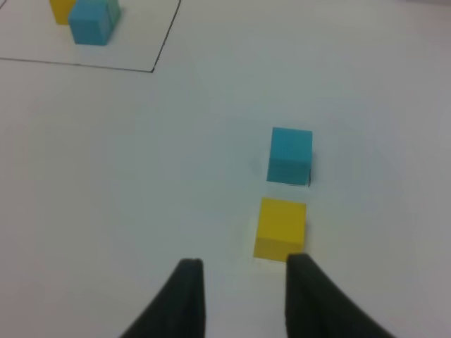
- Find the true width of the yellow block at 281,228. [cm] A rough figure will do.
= 4
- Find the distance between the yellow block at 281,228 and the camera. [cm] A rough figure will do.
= 36
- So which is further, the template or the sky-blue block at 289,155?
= template
